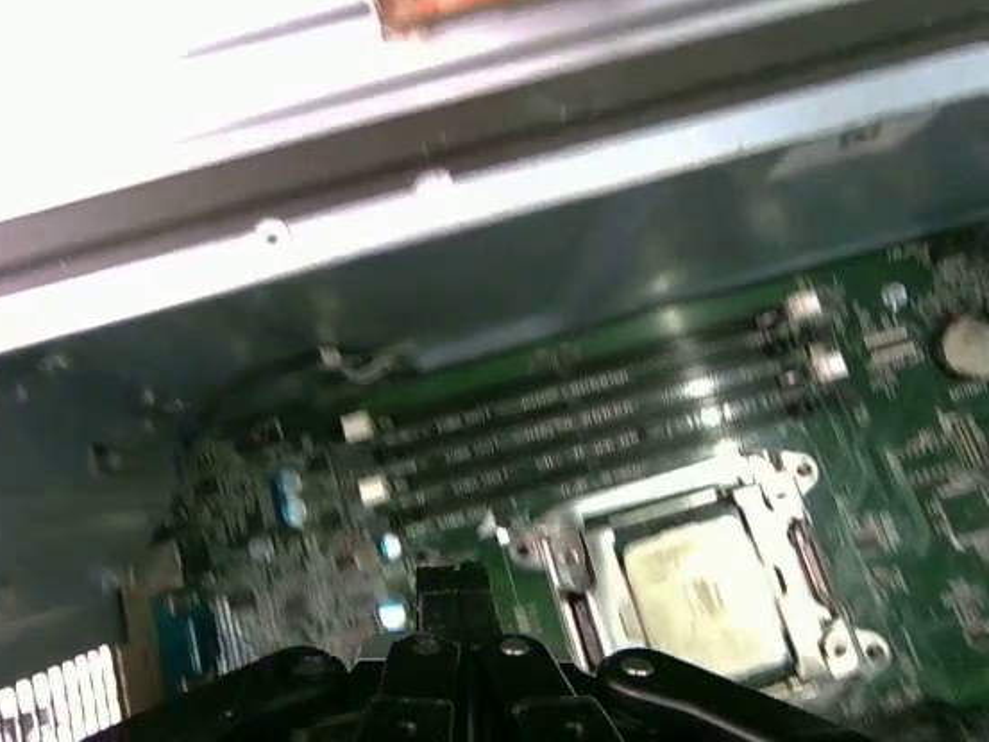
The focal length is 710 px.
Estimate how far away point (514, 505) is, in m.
0.23
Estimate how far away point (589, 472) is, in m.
0.23
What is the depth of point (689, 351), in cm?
23.7
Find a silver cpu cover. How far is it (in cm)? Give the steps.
Location: (693, 564)
Opposite edges: (569, 640), (819, 559)
Size in the image = √((819 − 569)² + (640 − 559)²) = 263 px
Physical size ≈ 8.1 cm
Distance from the camera = focal length × physical size / size in the image = 710 × 8.1 / 263 = 21.9 cm
